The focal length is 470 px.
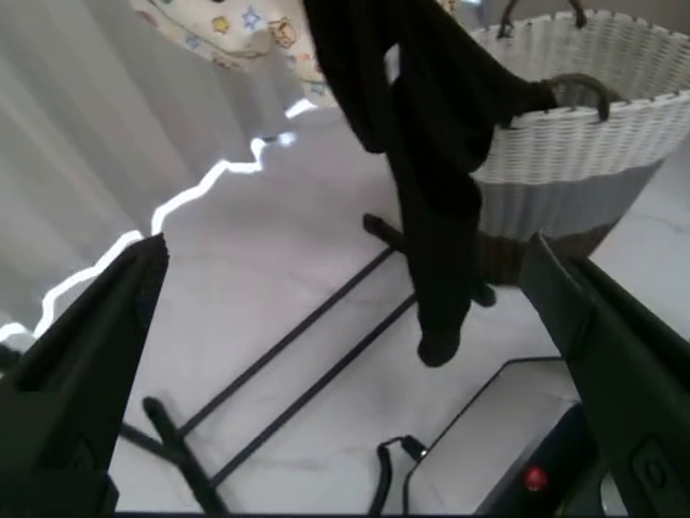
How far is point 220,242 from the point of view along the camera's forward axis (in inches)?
53.22

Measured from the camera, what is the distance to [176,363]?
1.13m

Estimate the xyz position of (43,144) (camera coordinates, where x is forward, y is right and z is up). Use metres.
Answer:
(1.124, -0.768, 0.292)

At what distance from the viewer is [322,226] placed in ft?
4.33

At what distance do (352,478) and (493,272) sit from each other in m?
0.53

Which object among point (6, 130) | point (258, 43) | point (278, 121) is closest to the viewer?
point (258, 43)

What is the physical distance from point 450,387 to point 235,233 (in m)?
0.75

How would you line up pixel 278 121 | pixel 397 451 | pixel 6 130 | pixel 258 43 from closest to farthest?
1. pixel 258 43
2. pixel 397 451
3. pixel 6 130
4. pixel 278 121

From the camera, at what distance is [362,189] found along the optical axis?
4.523ft

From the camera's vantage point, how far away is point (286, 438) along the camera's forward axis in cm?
96.5

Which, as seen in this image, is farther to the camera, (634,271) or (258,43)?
(634,271)

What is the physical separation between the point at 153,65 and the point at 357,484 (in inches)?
45.12

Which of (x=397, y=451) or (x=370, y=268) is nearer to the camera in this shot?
(x=397, y=451)

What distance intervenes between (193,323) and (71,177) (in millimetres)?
524

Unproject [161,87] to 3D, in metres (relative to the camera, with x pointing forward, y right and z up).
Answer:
(1.273, -0.517, 0.484)

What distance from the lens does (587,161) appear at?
2.602 ft

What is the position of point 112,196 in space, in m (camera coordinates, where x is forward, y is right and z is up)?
(1.317, -0.683, 0.184)

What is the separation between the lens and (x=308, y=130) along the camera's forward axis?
5.267 feet

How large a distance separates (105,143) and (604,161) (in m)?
1.18

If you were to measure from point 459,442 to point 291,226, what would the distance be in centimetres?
83.0

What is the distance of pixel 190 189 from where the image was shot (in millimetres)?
1502

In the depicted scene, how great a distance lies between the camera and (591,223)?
0.94m
